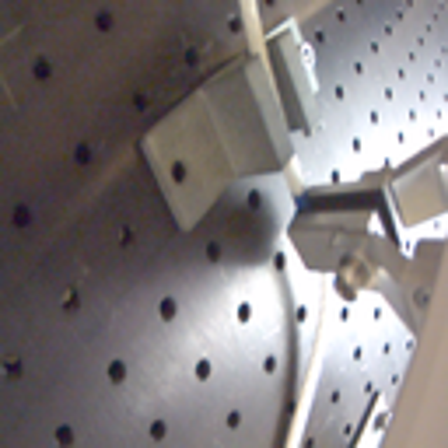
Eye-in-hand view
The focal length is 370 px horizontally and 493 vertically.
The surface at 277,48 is 2.4 cm above the table.
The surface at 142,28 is 0.0 cm above the table.
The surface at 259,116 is 2.7 cm above the table.
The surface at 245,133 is 1.8 cm above the table.
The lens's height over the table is 11.4 cm.
